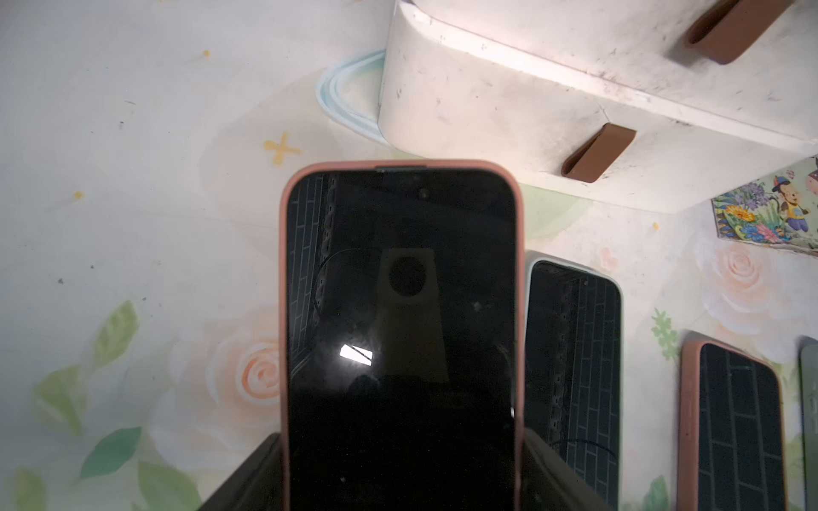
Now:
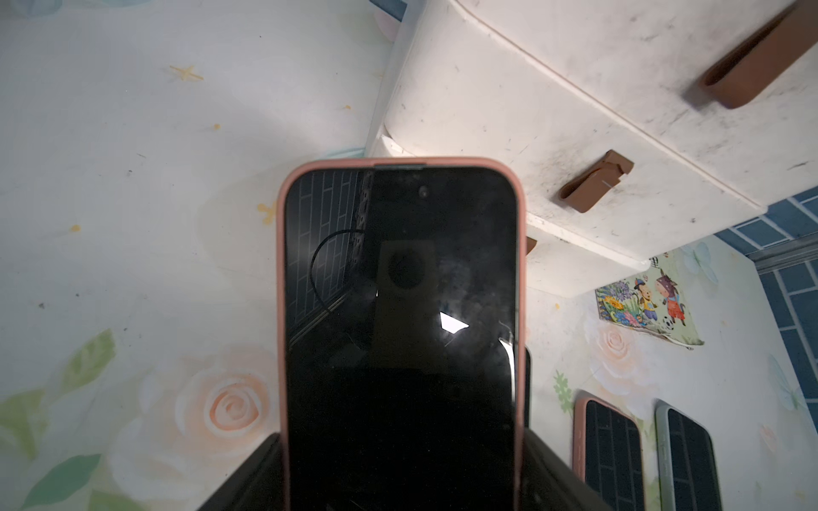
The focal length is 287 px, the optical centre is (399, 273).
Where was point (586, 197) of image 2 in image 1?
[743, 31]
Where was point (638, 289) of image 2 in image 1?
[779, 191]
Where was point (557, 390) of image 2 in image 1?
[657, 333]
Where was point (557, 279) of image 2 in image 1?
[658, 189]
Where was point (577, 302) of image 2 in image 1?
[685, 219]
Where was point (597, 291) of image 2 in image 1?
[715, 201]
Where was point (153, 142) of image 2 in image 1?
[138, 85]
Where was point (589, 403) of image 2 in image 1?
[703, 346]
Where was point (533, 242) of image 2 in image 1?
[630, 134]
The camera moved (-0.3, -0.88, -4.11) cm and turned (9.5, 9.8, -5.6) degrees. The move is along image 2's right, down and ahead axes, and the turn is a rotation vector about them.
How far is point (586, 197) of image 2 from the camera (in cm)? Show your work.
Match in image 1: (743, 31)
Lens distortion: small, but non-square pixels can throw off triangulation
Depth by eye ~ 19.1 cm
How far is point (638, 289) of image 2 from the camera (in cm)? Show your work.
Match in image 1: (779, 191)
Lens distortion: small
Corrected for the turn = (779, 191) rotated by (-9.5, -9.8, 5.6) degrees = (665, 278)
Disparity in x = 665 - 638 = 27 px
Pixels from centre = 665 - 399 = 266 px
Depth = (focal length * move right - pixels from centre * move ahead) / disparity = (287 * (-0.3) - 266 * (-4.11)) / 27 = (-86.1 - (-1093.26)) / 27 = 1007.16 / 27 = 37.3 cm
